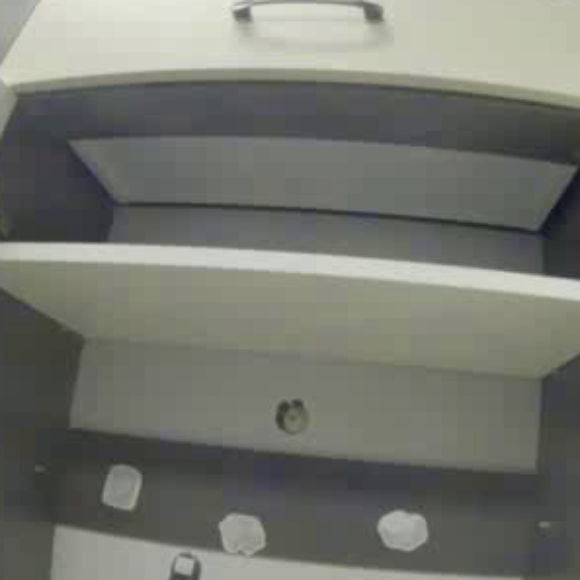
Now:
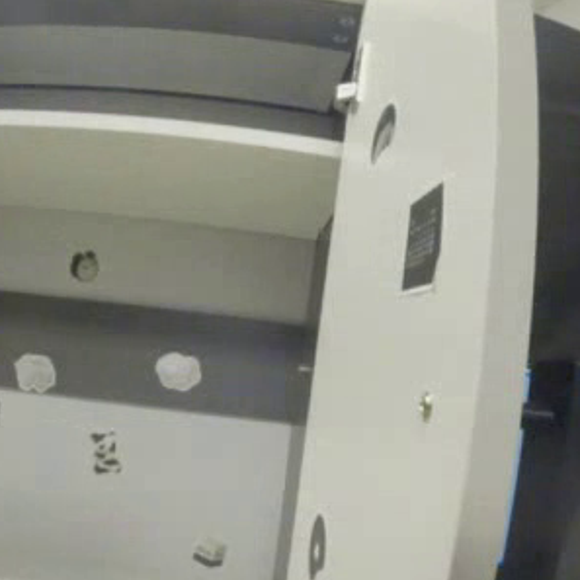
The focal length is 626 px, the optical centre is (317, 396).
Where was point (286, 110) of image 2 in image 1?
[507, 232]
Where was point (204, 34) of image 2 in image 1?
[423, 148]
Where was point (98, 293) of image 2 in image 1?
[308, 446]
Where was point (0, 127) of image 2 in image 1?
[221, 268]
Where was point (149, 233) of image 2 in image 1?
[363, 373]
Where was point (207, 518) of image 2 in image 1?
out of view
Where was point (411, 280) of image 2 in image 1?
out of view
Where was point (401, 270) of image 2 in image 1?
out of view
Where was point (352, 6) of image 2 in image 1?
out of view
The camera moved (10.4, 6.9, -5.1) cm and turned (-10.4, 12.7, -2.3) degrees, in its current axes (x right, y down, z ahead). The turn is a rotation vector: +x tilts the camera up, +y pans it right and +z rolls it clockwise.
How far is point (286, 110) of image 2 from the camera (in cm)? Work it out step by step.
Same point in image 1: (507, 232)
Lens distortion: too large to triangulate
Depth by eye ≈ 67.6 cm
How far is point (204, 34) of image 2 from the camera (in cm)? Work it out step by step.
Same point in image 1: (423, 148)
Lens distortion: too large to triangulate
Depth by eye ≈ 49.3 cm
